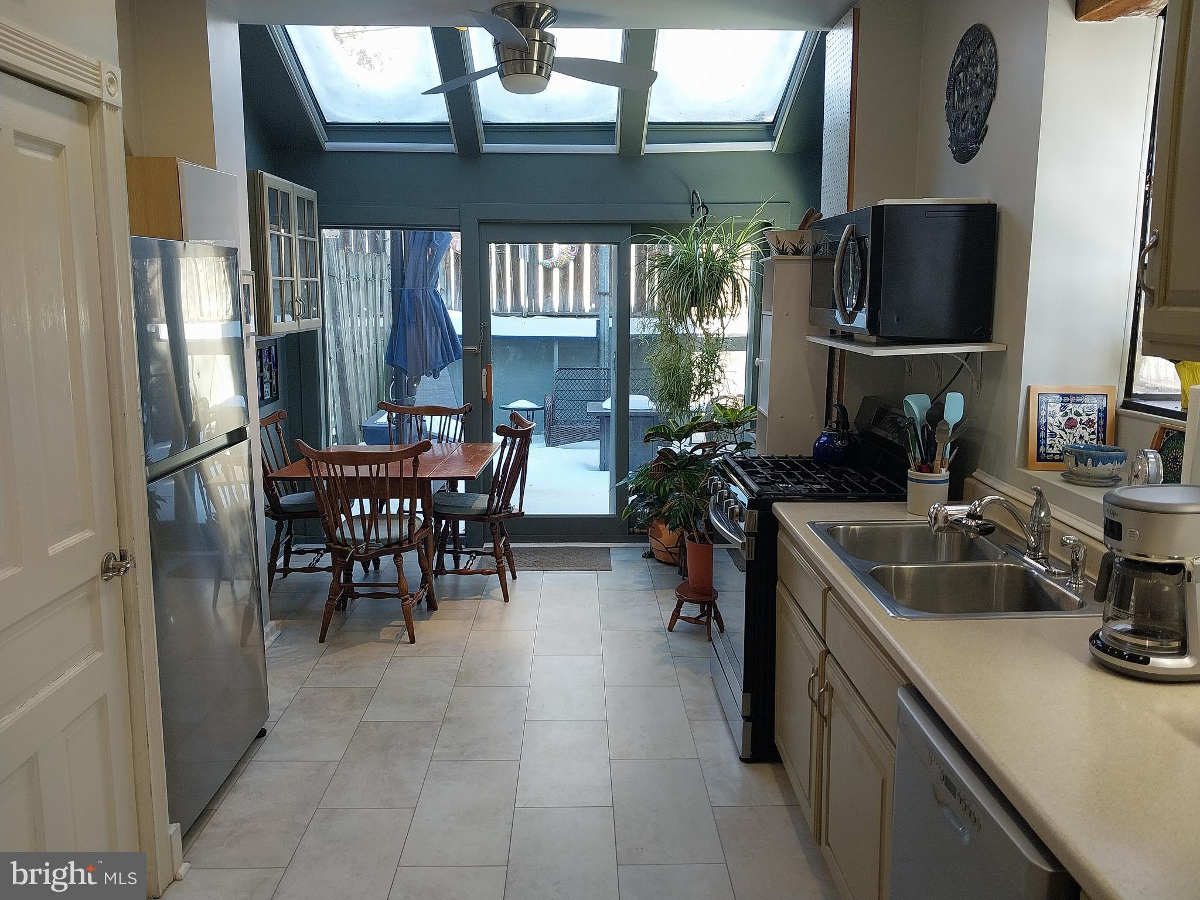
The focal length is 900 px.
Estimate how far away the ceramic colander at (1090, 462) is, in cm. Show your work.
Edges: (1062, 456), (1126, 460)
Physical size ≈ 17.2 cm
Size in the image = √((1126 − 1062)² + (460 − 456)²) = 64 px
Distance from the camera = focal length × physical size ÷ size in the image = 900 × 17.2 ÷ 64 = 241.9 cm
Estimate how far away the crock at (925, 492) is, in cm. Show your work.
Edges: (924, 472), (924, 515)
Physical size ≈ 14.0 cm
Size in the image = 515 − 472 = 43 px
Distance from the camera = focal length × physical size ÷ size in the image = 900 × 14.0 ÷ 43 = 293.0 cm
